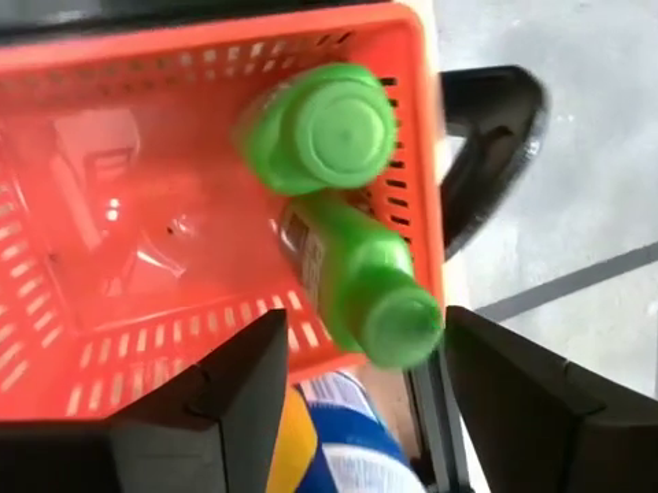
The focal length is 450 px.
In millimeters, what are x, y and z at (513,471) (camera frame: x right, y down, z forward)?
(31, 38, 75)

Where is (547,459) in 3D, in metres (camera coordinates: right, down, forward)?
(0.032, 0.032, 0.065)

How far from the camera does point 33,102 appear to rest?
0.14 meters

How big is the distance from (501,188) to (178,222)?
126mm

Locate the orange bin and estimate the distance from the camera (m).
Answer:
(34,218), 0.163 m

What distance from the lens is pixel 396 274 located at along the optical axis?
0.11m

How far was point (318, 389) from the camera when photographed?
0.580 ft

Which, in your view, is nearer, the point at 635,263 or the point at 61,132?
the point at 61,132

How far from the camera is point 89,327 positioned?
0.594ft

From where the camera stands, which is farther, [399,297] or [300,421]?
[300,421]

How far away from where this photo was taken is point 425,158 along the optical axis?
0.459 feet

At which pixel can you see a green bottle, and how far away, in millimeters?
[355,280], 115 millimeters

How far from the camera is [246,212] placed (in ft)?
0.61

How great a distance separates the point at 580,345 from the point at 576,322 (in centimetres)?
10.2

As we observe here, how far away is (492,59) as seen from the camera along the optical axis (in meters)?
1.11

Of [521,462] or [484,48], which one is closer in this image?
[521,462]

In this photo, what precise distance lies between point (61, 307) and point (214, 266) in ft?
0.20

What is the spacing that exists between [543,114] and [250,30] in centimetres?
11.0

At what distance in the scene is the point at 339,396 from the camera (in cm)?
17.9
